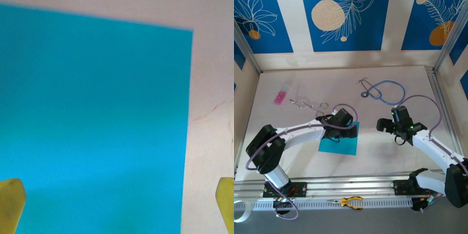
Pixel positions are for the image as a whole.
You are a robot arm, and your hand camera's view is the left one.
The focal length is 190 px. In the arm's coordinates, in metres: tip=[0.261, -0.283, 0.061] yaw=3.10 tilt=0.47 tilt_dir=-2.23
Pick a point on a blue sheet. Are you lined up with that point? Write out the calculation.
Blue sheet: pixel (77, 112)
Spot straight below the gripper: (100, 160)
Gap right in the picture: about -0.015 m
Gap up in the picture: about 0.035 m
Picture right, in the arm's axes = (cos(yaw), sin(yaw)) = (cos(3.10), sin(3.10)) = (-0.999, 0.042)
Picture up, in the arm's axes = (-sin(yaw), cos(yaw)) = (-0.042, -0.999)
Move = gap right * picture right + gap up * picture up = -0.015 * (-0.999, 0.042) + 0.035 * (-0.042, -0.999) = (0.014, -0.036) m
New position = tip + move = (0.261, -0.283) + (0.014, -0.036) = (0.275, -0.319) m
Distance to move = sqrt(0.014^2 + (-0.036)^2) = 0.039 m
Lined up (within 0.02 m)? 0.039 >= 0.02, so no
